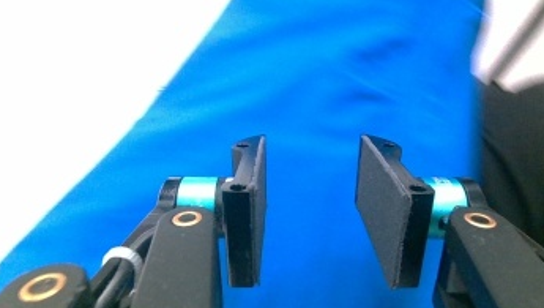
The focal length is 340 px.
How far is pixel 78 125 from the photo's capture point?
187 mm

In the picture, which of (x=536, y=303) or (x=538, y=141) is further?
(x=538, y=141)

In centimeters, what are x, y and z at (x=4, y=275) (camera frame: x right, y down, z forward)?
(-11.0, 5.0, 14.1)

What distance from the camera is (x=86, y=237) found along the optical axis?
0.15m

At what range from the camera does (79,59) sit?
221 millimetres

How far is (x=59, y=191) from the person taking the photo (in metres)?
0.16

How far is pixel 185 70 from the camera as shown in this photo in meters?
0.21

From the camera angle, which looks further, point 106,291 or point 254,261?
point 254,261

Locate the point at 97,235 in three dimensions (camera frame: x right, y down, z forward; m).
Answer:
(-0.078, 0.037, 0.154)

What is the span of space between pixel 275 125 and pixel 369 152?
9.5 cm

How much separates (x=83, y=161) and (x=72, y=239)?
1.56 inches

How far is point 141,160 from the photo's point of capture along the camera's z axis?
0.18 meters

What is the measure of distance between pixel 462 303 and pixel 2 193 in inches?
7.68

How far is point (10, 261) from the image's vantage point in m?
0.14

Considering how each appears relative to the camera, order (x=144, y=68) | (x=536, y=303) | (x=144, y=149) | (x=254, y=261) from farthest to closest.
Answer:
1. (x=144, y=68)
2. (x=144, y=149)
3. (x=254, y=261)
4. (x=536, y=303)

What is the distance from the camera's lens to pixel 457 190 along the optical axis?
8.7cm

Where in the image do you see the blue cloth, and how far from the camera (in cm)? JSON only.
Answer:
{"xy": [341, 73], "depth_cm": 21.6}

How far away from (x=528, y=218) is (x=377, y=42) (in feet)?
0.63
